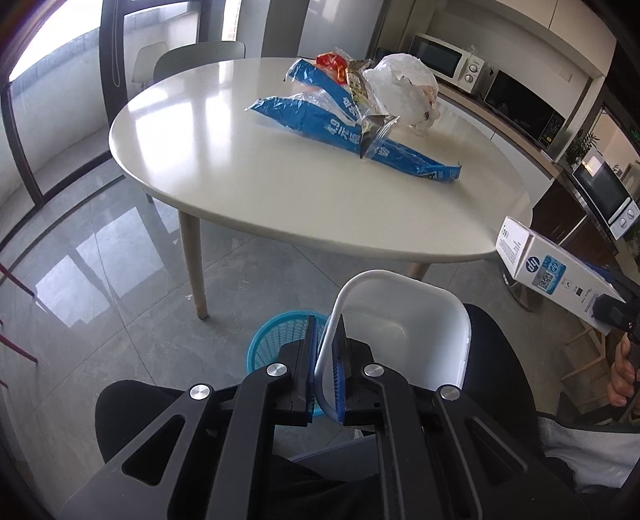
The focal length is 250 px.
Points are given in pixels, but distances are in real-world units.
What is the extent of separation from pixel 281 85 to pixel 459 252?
0.377m

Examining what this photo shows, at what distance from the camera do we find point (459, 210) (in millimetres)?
194

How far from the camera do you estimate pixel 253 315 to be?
0.848 m

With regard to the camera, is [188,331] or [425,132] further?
[188,331]

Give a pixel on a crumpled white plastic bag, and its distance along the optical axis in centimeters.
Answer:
[404, 88], 22.9 centimeters

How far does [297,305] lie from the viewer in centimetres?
90.8

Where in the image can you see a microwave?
(448, 60)

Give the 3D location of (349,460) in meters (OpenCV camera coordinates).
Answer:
(0.037, 0.294, 0.281)

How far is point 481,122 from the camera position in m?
0.891

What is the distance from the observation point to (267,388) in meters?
0.065

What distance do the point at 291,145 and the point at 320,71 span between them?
0.104 metres

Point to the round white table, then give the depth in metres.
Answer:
(240, 168), 0.165 metres

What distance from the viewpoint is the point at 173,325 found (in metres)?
0.750

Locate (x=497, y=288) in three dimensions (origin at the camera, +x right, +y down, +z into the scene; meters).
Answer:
(1.028, 0.145, 1.190)

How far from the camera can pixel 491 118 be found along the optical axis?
2.761 ft

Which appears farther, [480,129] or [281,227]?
[480,129]

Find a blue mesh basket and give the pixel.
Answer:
(276, 336)

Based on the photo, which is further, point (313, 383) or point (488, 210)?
point (488, 210)

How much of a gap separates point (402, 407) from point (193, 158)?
8.19 inches

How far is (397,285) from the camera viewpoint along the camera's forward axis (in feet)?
0.329

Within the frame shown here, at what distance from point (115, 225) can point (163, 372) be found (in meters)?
0.819

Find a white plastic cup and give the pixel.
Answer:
(404, 324)

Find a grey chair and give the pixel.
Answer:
(196, 54)
